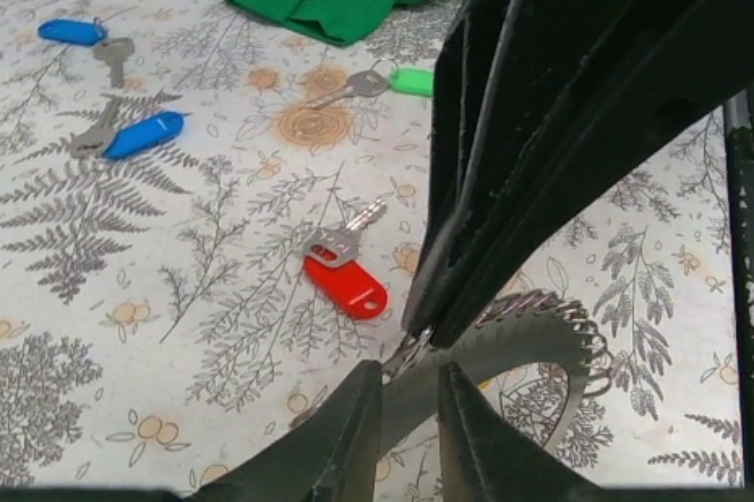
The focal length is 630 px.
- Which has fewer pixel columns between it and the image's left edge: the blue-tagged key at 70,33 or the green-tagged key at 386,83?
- The blue-tagged key.
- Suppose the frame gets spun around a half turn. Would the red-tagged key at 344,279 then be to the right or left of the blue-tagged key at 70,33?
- Left.
